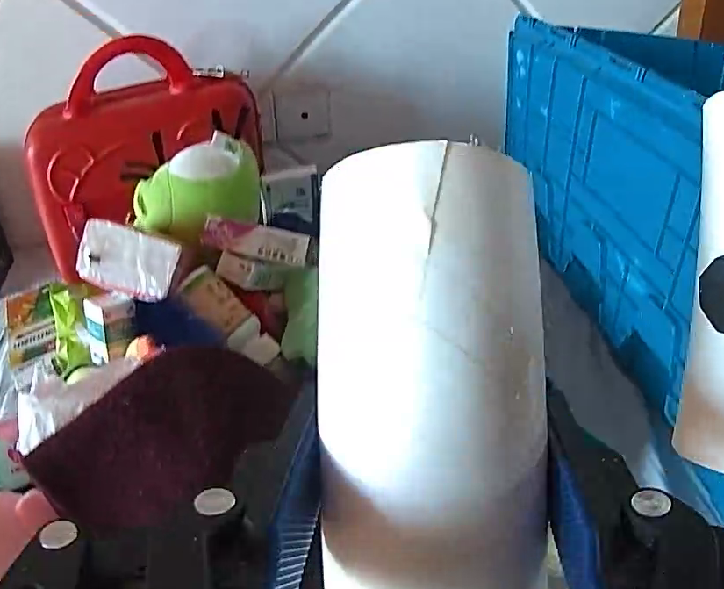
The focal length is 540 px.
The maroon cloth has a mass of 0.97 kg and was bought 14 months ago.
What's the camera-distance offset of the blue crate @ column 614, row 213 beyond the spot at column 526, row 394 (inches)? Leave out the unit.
13.6
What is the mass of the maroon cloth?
The maroon cloth has a mass of 0.97 kg.
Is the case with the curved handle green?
No, the case is red.
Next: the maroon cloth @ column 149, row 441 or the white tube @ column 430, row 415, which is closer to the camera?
white tube
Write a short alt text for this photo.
A white cylinder stands out in front of a red case, a pile of small items and a blue crate.
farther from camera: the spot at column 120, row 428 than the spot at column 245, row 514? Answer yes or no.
yes
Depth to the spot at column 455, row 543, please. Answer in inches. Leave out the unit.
3.7
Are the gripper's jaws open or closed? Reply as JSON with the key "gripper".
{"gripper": "open"}
